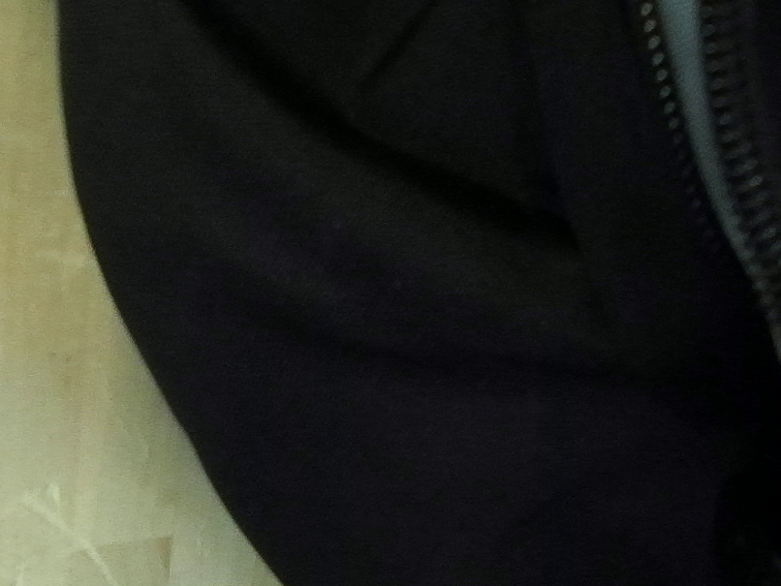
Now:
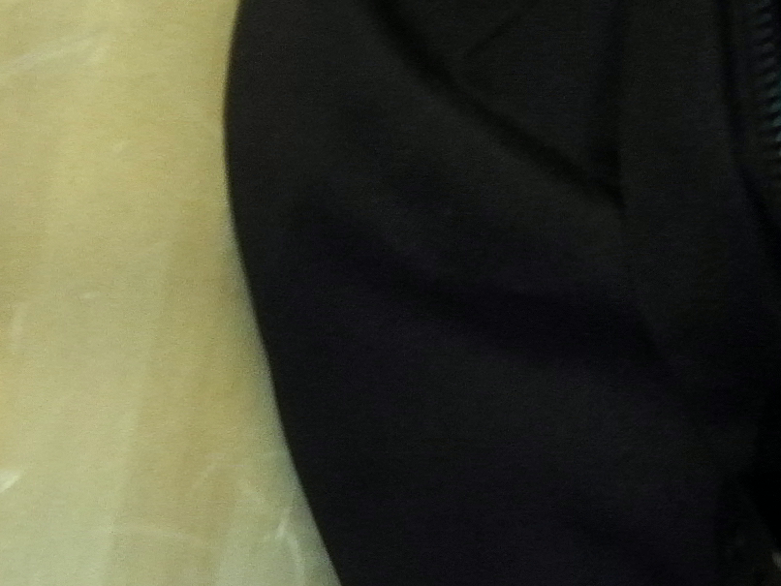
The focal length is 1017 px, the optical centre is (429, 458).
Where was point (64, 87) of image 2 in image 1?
out of view
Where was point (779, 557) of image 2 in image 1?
on the gripper
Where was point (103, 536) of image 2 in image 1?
out of view
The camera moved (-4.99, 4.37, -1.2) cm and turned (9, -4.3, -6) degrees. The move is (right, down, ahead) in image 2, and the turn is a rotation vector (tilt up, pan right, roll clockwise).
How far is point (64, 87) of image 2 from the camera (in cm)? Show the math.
In image 1: out of view, so can't triangulate
Estimated depth ≈ 20.9 cm
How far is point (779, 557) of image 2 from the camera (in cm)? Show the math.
In image 1: it moves with the camera, so can't triangulate
Estimated depth ≈ 13.1 cm
